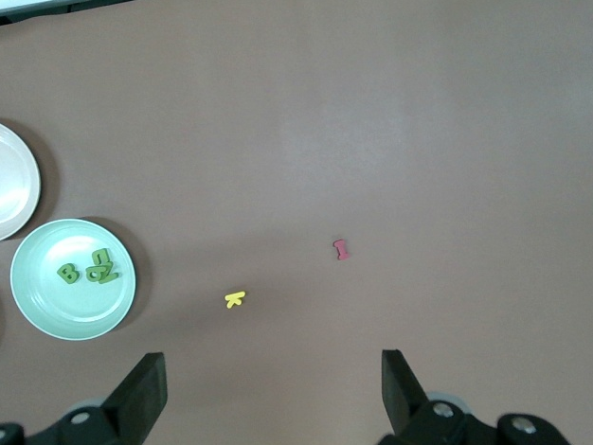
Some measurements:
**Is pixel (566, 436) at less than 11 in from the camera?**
Nope

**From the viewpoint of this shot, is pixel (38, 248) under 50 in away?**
Yep

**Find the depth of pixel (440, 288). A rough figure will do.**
Approximately 24 in.

